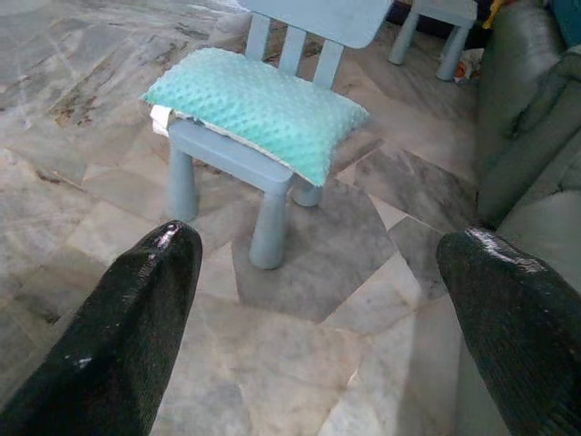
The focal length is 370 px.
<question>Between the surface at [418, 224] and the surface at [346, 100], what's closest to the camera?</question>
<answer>surface at [346, 100]</answer>
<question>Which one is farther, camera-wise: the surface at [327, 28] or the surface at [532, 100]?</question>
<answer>surface at [532, 100]</answer>
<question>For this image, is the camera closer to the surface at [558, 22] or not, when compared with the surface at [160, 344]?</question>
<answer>no</answer>
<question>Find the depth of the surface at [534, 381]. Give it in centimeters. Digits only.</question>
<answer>6.7</answer>
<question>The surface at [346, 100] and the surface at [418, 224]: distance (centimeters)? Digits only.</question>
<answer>46.7</answer>
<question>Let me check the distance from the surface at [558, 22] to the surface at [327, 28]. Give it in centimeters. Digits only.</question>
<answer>81.4</answer>
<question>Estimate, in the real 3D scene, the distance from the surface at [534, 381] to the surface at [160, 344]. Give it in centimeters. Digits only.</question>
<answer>7.1</answer>
